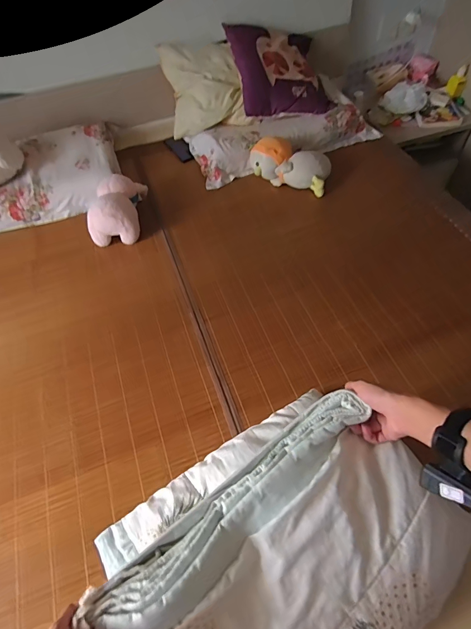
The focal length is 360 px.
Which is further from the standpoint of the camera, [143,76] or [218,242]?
[143,76]

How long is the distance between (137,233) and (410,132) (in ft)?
4.083

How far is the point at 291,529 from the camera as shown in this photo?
1.491 feet

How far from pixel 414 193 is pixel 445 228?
15.3 cm

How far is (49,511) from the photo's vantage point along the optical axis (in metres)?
0.677

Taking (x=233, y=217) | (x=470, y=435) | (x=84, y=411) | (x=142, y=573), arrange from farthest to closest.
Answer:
(x=233, y=217) → (x=84, y=411) → (x=142, y=573) → (x=470, y=435)

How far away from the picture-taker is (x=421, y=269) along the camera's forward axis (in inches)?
38.09

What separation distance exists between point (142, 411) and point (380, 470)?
492 millimetres

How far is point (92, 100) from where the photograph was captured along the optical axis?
1.463 metres

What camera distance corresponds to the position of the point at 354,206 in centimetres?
121.9

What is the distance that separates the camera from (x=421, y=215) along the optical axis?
1.062 m

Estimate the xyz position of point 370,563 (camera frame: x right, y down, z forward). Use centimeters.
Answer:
(17.2, 31.8, 45.5)

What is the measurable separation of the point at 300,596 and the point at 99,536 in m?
0.363

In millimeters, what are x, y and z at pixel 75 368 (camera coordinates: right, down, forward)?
(-374, 125, 830)

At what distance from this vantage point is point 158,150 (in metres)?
1.326

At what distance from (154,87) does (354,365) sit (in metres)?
1.390

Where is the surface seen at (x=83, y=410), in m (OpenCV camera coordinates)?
(-0.333, 0.210, 0.782)

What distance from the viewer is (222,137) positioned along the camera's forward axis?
1226 mm

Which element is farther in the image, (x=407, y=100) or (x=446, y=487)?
(x=407, y=100)

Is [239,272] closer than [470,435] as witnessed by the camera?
No

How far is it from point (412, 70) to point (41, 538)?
7.247ft

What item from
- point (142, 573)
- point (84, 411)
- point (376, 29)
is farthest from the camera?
point (376, 29)

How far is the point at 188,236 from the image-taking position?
1088 mm
